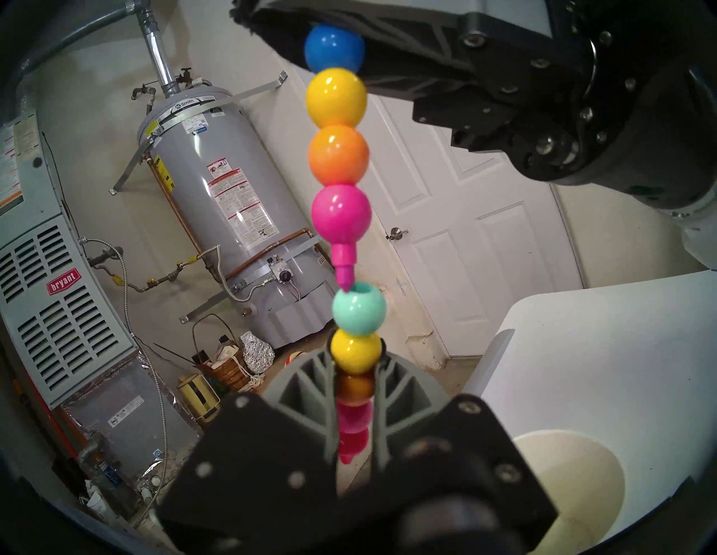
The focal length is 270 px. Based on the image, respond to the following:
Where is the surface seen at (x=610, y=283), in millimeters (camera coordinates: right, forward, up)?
(1022, 948, -28)

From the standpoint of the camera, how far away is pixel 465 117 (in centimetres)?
9.8

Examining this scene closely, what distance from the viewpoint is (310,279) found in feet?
4.635

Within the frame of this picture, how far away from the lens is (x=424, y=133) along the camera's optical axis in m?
1.134

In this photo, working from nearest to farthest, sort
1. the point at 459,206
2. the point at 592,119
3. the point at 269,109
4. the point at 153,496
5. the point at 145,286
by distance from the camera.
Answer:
the point at 592,119 → the point at 153,496 → the point at 459,206 → the point at 145,286 → the point at 269,109

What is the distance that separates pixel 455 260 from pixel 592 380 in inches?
43.42

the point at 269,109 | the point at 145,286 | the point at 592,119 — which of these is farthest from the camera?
the point at 269,109

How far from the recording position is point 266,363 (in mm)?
1376

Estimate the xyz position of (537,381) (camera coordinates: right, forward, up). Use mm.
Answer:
(233, 322, -136)

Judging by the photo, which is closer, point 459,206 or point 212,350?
point 459,206

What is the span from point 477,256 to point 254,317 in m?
1.159

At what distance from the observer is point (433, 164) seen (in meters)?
1.179

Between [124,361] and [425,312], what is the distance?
1.436 metres

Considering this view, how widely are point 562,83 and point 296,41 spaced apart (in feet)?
0.264

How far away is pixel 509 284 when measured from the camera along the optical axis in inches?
48.48

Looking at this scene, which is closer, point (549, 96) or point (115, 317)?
point (549, 96)

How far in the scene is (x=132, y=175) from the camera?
4.775ft

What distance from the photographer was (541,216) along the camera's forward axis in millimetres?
1019

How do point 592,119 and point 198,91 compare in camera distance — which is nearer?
point 592,119

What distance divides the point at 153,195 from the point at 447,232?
1.735 m

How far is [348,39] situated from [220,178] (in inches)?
56.01

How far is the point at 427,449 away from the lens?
0.209 feet

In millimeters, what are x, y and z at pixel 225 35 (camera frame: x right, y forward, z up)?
(-820, 1398, 1505)
